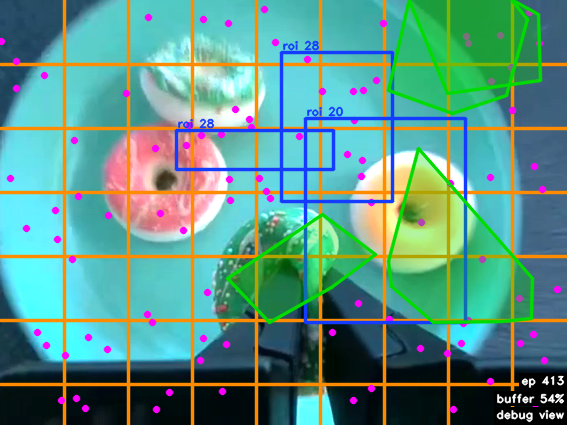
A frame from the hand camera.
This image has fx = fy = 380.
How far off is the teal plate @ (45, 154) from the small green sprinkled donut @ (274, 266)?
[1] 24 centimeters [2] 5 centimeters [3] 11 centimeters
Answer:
[3] 11 centimeters
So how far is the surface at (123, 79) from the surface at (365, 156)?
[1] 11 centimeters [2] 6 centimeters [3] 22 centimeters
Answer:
[1] 11 centimeters
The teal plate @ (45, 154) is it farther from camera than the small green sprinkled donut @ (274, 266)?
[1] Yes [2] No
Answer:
[1] Yes
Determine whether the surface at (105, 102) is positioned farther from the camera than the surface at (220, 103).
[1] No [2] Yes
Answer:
[2] Yes
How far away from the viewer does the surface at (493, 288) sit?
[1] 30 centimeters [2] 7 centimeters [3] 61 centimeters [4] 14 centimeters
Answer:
[4] 14 centimeters
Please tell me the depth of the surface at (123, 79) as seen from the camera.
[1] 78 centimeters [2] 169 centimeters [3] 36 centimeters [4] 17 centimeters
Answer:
[4] 17 centimeters
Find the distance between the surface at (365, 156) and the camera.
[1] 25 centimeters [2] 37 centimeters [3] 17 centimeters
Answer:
[3] 17 centimeters
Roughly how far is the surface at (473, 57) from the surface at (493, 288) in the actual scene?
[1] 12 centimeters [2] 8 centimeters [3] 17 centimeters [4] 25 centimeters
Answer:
[1] 12 centimeters
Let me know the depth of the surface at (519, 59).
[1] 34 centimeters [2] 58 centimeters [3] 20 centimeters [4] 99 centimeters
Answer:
[3] 20 centimeters
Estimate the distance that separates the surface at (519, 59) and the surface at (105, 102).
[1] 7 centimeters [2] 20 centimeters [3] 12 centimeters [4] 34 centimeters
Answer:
[2] 20 centimeters
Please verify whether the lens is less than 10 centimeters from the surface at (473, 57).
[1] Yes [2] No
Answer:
[2] No
